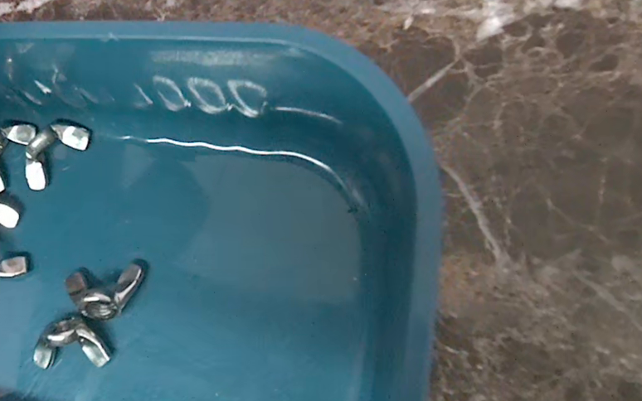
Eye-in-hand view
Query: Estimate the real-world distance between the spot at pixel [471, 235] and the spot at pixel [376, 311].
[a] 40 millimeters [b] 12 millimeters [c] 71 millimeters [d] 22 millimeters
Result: [a] 40 millimeters
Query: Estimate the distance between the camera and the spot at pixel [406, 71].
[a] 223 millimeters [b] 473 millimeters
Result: [a] 223 millimeters
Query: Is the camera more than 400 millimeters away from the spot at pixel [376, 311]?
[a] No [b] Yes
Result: [a] No
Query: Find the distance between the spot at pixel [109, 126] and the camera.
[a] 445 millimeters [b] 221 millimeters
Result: [b] 221 millimeters
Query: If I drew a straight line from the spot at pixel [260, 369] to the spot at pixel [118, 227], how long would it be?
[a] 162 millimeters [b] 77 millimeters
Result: [b] 77 millimeters
